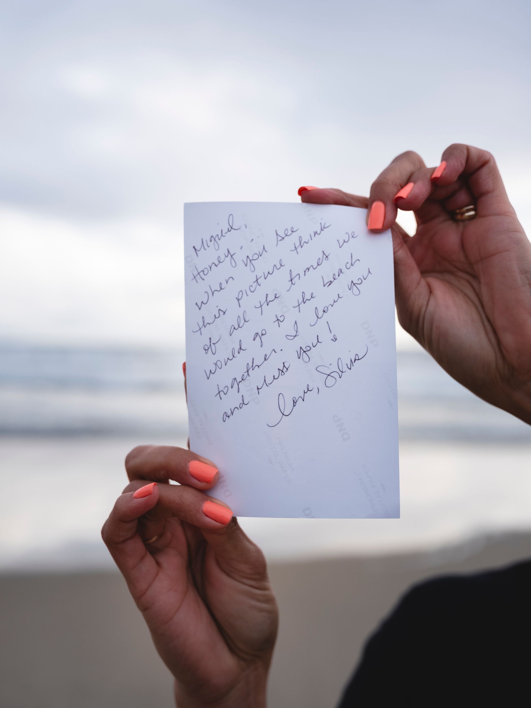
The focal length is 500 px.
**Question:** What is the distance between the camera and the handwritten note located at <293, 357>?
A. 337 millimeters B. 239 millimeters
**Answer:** B

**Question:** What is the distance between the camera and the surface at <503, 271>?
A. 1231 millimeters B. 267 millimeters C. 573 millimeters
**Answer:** B

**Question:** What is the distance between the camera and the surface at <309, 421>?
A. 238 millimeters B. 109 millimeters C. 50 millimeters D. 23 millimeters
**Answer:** A

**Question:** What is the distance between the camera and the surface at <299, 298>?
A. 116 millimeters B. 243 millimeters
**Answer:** B

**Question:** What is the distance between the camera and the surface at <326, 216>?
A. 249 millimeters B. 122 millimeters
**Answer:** A

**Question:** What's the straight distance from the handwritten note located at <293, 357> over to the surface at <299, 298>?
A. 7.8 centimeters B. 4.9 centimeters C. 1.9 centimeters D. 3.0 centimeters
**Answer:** D

